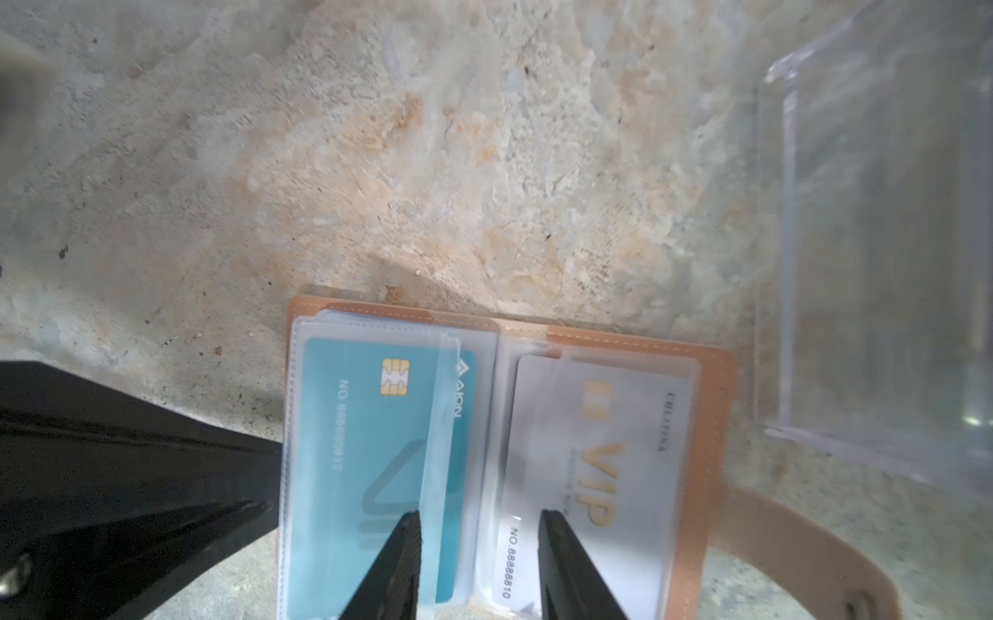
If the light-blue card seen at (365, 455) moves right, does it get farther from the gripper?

No

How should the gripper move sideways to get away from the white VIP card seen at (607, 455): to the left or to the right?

Left

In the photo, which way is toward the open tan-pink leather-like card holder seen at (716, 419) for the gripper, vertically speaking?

Up

